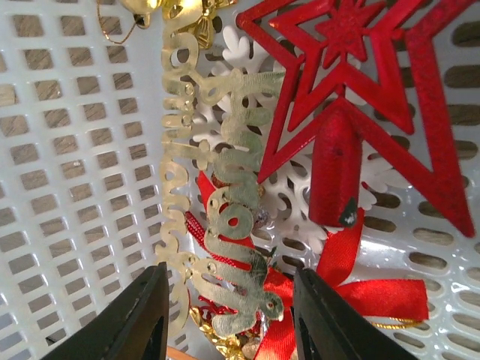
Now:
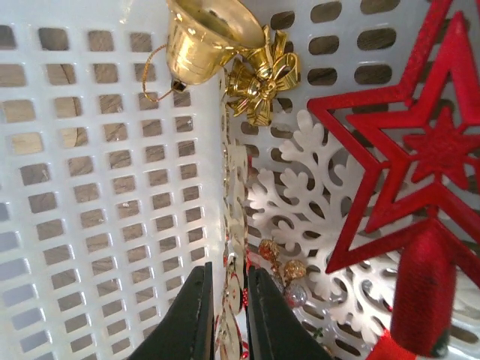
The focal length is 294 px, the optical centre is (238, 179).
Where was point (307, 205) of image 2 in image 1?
[244, 125]
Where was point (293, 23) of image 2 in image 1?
out of view
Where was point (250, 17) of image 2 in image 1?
out of view
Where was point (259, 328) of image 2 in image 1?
on the gripper
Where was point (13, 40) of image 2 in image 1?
out of view
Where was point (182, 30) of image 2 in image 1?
out of view
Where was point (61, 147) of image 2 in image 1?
out of view
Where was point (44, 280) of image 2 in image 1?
out of view
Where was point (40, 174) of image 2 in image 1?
out of view
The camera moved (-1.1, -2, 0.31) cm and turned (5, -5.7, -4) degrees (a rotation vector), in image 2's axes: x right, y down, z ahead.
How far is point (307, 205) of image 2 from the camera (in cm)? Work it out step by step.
Same point in image 1: (244, 125)
Lens distortion: small
Corrected for the turn = (244, 125) rotated by (-5, 5.7, 4) degrees = (276, 152)
Disparity in y = 152 - 205 = -53 px
Pixels from centre = 152 - 179 = -27 px
Depth = (focal length * move down - pixels from centre * move ahead) / disparity = (294 * (-2) - (-27) * 0.31) / (-53) = (-588 - (-8.37)) / (-53) = -579.63 / (-53) = 10.9 cm
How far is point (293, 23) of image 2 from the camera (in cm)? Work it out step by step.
Same point in image 1: out of view, so can't triangulate
Estimated depth ≈ 9.7 cm
